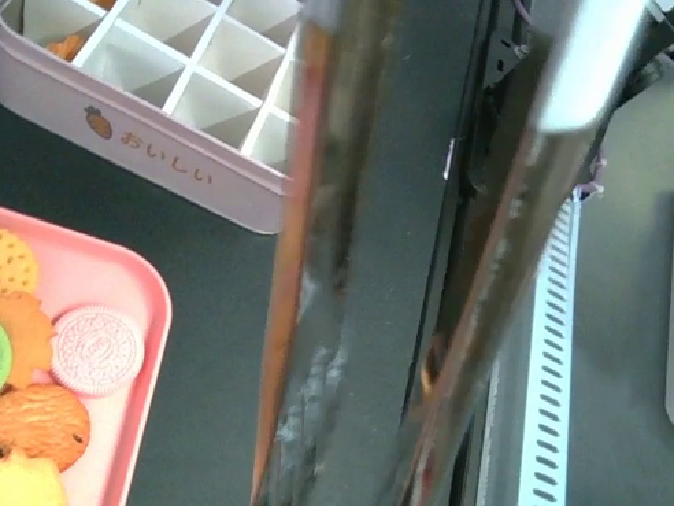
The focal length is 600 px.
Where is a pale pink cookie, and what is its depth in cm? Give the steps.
Location: (97, 344)
Opposite edges: (54, 351), (143, 351)
Apparent size = 143 - 54 = 89 px
True size ≈ 3.9 cm
Depth = focal length * true size / apparent size = 600 * 3.9 / 89 = 26.3 cm
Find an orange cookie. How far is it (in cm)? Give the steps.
Location: (37, 423)
Opposite edges: (30, 455), (44, 384)
Apparent size = sqrt((44 - 30)^2 + (455 - 384)^2) = 72 px
True size ≈ 3.1 cm
Depth = focal length * true size / apparent size = 600 * 3.1 / 72 = 25.8 cm
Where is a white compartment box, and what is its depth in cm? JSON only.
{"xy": [170, 93], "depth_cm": 32.2}
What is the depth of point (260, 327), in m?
0.334
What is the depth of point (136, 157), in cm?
32.3
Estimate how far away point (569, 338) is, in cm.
44.3
